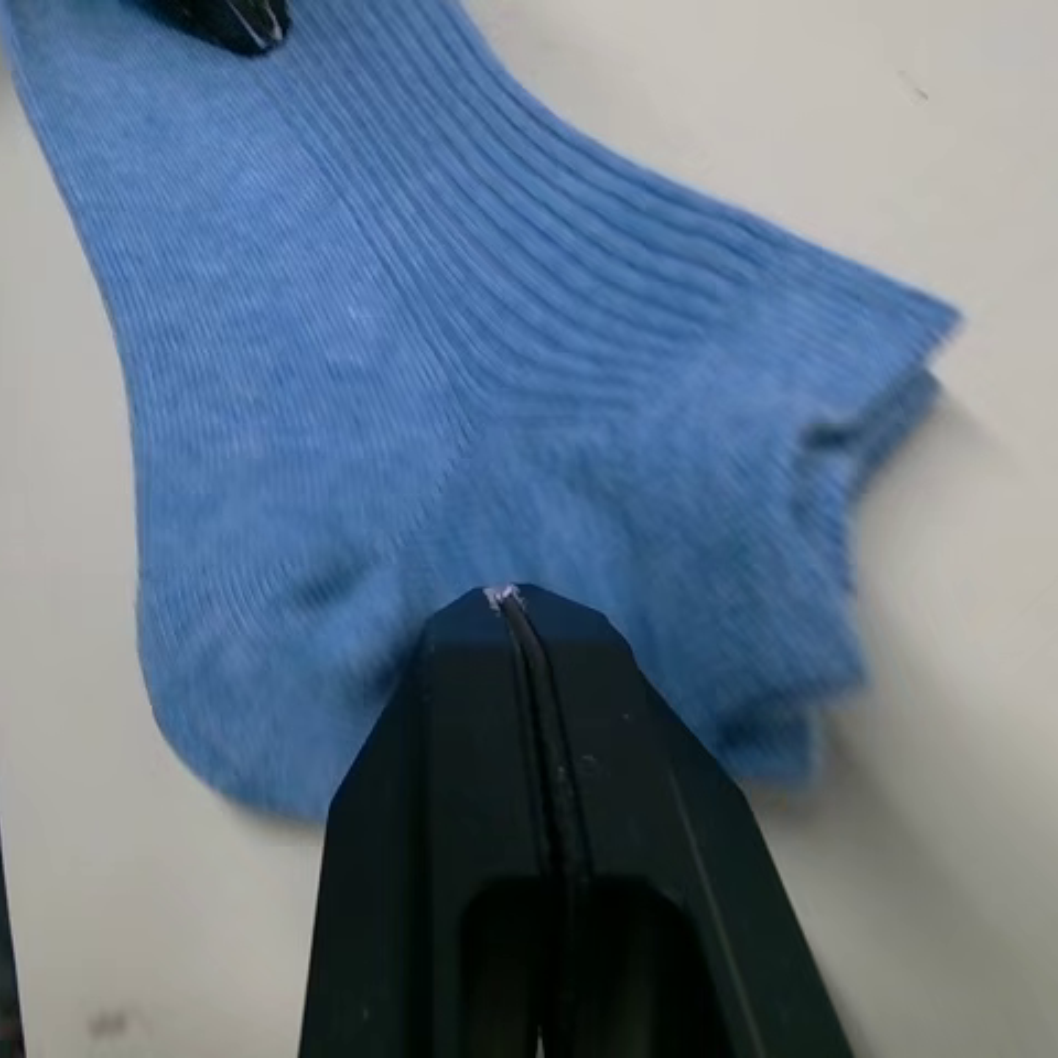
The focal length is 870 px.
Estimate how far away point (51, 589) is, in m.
0.123
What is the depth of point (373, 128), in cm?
15.3
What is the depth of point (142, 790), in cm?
10.9
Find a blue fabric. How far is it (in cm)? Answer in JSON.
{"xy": [441, 351], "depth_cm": 12.5}
